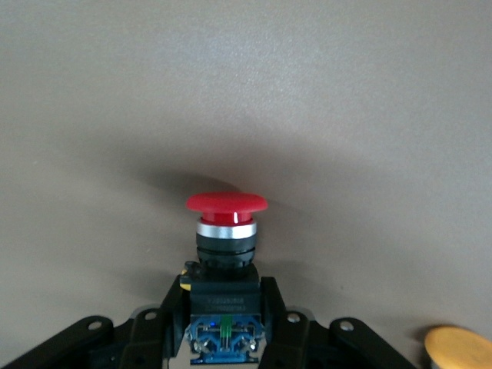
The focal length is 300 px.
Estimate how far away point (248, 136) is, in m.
0.154
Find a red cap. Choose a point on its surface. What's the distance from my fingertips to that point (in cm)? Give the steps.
Where the fingertips would meet: pixel (228, 293), depth ≈ 16.4 cm
Red cap: pixel (223, 207), depth ≈ 13.2 cm
Ahead = object depth - fingertip depth = 13.2 - 16.4 = -3.2 cm
Right of the fingertips ≈ 0.0 cm
Down from the fingertips ≈ -5.0 cm
Distance = sqrt(ahead^2 + right^2 + down^2) = sqrt((-3.2)^2 + 0.0^2 + (-5.0)^2) = 5.9 cm
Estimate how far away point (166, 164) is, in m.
0.158
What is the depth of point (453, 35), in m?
0.141
